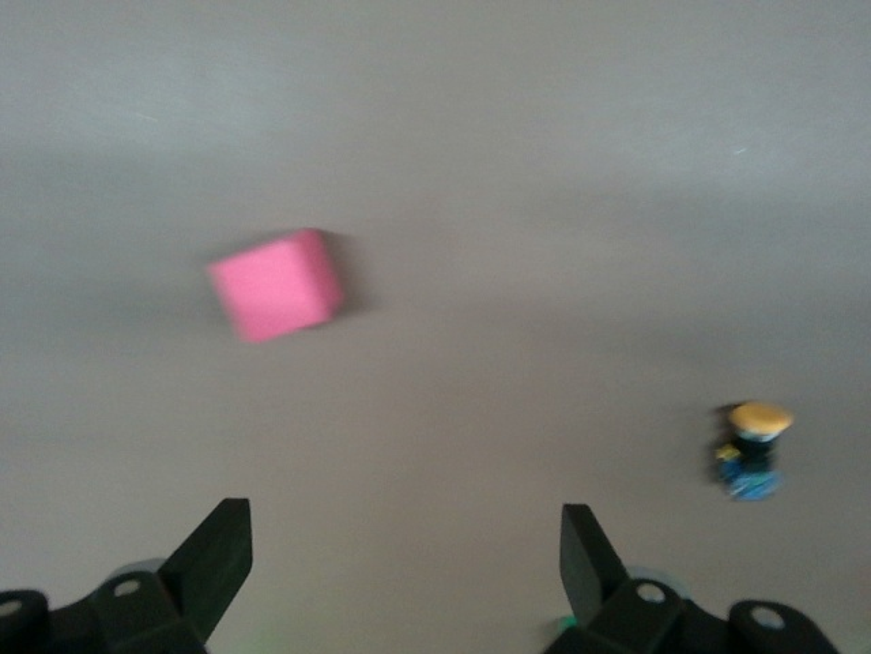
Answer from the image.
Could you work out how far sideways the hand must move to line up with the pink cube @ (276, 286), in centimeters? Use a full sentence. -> The left/right gap between the gripper fingers and the pink cube @ (276, 286) measures 9.9 cm to the left.
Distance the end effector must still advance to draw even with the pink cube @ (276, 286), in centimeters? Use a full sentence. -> The axial distance from the jaws to the pink cube @ (276, 286) is 19.7 cm.
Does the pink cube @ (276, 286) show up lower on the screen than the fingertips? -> No.
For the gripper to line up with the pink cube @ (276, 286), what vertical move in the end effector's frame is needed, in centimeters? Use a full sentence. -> In the gripper's frame, the pink cube @ (276, 286) sits relative to its pointing line, up or down, at 7.6 cm up.
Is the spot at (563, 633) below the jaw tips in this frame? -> Yes.
